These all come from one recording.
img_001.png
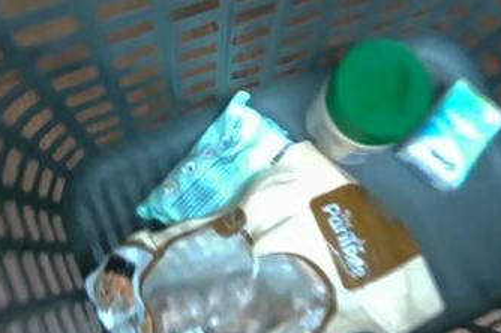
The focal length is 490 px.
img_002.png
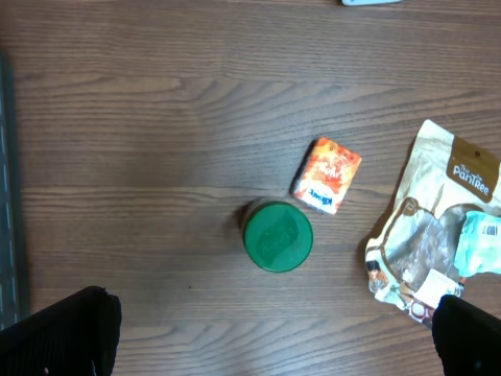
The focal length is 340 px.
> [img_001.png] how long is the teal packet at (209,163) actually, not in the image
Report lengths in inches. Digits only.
4.4
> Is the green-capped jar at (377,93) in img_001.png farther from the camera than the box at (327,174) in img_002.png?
no
